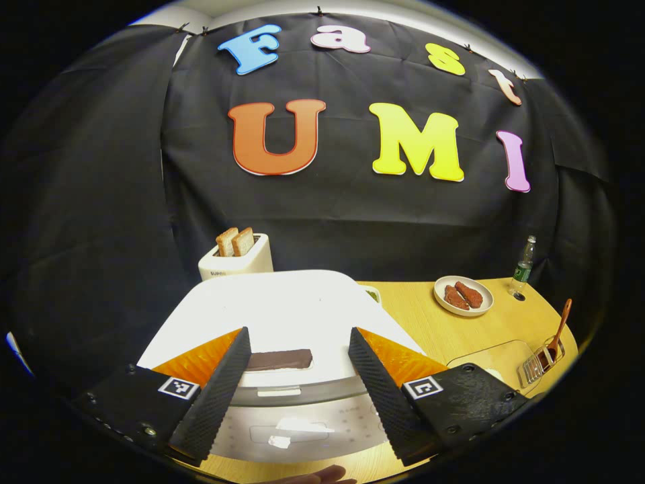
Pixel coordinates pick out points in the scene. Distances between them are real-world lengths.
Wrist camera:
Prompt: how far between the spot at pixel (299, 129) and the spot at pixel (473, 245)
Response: 0.744 meters.

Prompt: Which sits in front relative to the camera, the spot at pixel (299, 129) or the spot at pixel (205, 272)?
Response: The spot at pixel (205, 272).

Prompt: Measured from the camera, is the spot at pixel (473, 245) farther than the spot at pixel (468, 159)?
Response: Yes.

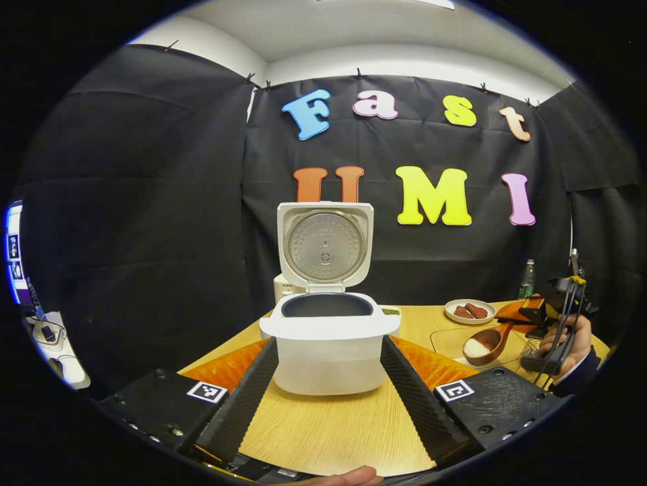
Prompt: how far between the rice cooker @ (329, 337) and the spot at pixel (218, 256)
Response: 0.724 meters.

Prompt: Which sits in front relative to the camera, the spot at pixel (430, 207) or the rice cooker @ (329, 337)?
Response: The rice cooker @ (329, 337).

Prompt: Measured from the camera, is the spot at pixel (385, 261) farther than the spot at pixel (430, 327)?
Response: Yes.

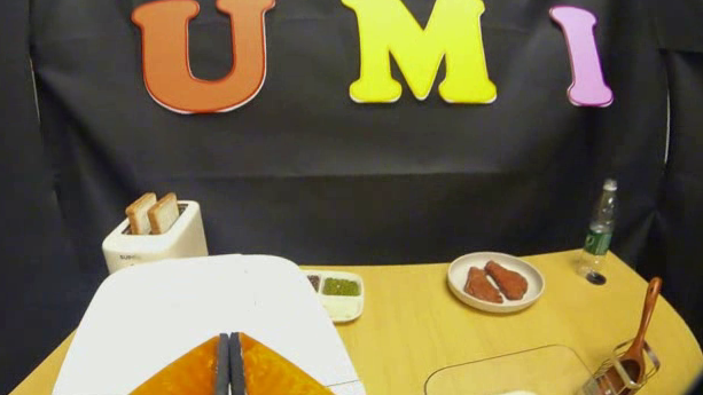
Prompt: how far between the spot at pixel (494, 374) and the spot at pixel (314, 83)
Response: 0.640 meters.

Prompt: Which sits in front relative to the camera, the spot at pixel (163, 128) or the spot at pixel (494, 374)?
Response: The spot at pixel (494, 374).

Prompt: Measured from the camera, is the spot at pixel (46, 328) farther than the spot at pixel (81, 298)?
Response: No.

